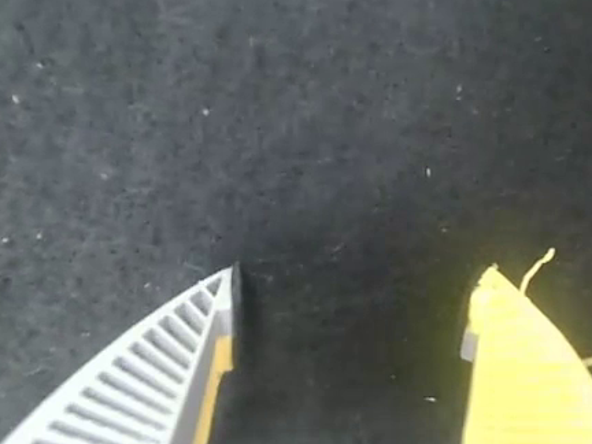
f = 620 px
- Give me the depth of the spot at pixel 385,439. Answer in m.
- 0.130 metres
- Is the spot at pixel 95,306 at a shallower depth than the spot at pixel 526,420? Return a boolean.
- false
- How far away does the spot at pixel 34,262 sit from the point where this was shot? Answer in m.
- 0.120 metres
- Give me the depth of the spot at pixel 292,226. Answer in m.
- 0.118 metres
